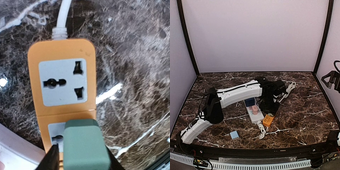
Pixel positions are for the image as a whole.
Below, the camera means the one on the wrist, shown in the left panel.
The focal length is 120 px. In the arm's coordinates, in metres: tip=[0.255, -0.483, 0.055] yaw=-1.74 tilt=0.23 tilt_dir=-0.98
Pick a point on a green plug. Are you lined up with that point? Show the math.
Green plug: at (82, 142)
Spot straight below the gripper: (73, 123)
Gap right in the image ≈ -0.002 m
Gap up in the image ≈ 0.024 m, after correcting for the viewing angle (in raw pixels, the point is below the landing spot)
Image right, in the arm's axes = (cos(yaw), sin(yaw)) = (cos(-1.74), sin(-1.74)) = (-0.168, -0.986)
Image up, in the arm's axes = (-sin(yaw), cos(yaw)) = (0.986, -0.168)
Move = gap right * image right + gap up * image up = -0.002 * (-0.168, -0.986) + 0.024 * (0.986, -0.168) = (0.024, -0.002) m
New position = tip + move = (0.255, -0.483) + (0.024, -0.002) = (0.279, -0.485) m
Distance to move = sqrt(0.024^2 + (-0.002)^2) = 0.024 m
Lined up (within 0.02 m)? 0.024 >= 0.02, so no
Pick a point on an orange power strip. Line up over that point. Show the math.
Orange power strip: at (61, 49)
Spot straight below the gripper: (73, 123)
Gap right in the image ≈ -0.011 m
Gap up in the image ≈ 0.079 m
Image right, in the arm's axes = (cos(yaw), sin(yaw)) = (cos(-1.74), sin(-1.74)) = (-0.168, -0.986)
Image up, in the arm's axes = (-sin(yaw), cos(yaw)) = (0.986, -0.168)
Move = gap right * image right + gap up * image up = -0.011 * (-0.168, -0.986) + 0.079 * (0.986, -0.168) = (0.080, -0.002) m
New position = tip + move = (0.255, -0.483) + (0.080, -0.002) = (0.335, -0.485) m
Distance to move = sqrt(0.080^2 + (-0.002)^2) = 0.080 m
Already lined up (within 0.02 m)? 0.080 >= 0.02, so no
